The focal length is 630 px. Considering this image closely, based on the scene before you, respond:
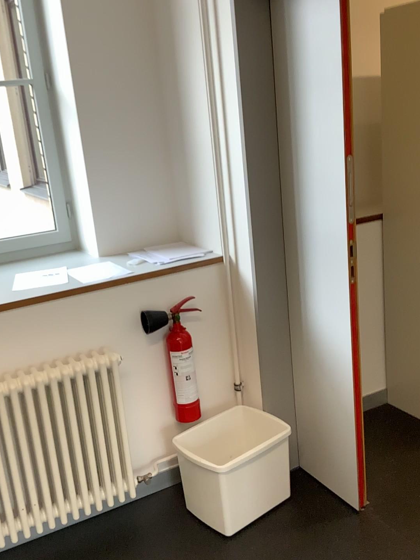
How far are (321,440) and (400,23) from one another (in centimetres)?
179

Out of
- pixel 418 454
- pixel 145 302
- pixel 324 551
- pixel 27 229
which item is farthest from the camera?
pixel 27 229

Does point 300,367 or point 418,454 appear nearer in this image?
point 300,367

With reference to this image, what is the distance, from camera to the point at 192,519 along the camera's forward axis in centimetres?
249

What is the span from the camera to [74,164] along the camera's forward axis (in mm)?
2821

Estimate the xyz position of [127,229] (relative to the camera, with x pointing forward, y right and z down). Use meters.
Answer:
(2.94, -0.39, -0.24)

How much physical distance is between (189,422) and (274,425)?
1.17 feet

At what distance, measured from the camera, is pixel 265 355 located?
256 centimetres

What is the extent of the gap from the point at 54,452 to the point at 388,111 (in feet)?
6.66

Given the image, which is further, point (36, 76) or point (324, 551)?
point (36, 76)

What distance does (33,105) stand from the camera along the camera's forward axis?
9.57 ft

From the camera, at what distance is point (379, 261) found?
3097mm

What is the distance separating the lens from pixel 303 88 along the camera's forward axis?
2.17 meters

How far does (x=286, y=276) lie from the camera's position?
2.48 meters

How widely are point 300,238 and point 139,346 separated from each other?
783 millimetres

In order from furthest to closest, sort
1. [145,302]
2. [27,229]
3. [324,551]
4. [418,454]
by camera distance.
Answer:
[27,229] → [418,454] → [145,302] → [324,551]

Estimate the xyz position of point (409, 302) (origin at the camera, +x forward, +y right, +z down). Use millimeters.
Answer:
(2981, 948, 107)

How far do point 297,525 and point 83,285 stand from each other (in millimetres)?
1227

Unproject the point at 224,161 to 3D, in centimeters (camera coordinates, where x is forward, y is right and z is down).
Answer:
(251, 6, -47)

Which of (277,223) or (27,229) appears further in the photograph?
(27,229)

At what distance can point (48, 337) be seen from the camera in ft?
7.80

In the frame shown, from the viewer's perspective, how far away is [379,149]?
3054mm

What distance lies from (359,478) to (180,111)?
1.68m
